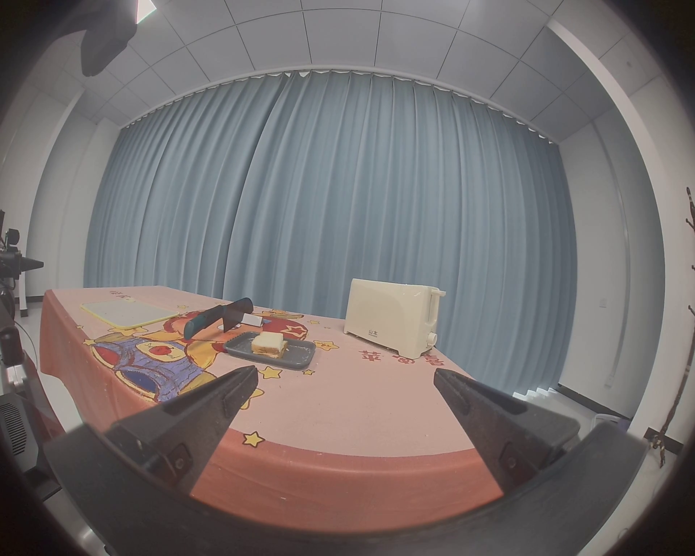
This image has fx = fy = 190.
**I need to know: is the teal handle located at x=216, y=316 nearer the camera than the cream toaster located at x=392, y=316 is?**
yes

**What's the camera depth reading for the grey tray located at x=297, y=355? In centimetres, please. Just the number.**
32.5

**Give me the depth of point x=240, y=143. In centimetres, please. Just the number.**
119.5

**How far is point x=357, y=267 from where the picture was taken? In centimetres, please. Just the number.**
119.1

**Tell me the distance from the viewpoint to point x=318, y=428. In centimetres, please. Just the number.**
16.2

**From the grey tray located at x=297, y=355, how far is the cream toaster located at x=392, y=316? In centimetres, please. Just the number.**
21.7

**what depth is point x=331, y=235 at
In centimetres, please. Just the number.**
118.8

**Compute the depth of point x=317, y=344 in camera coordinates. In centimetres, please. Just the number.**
40.4

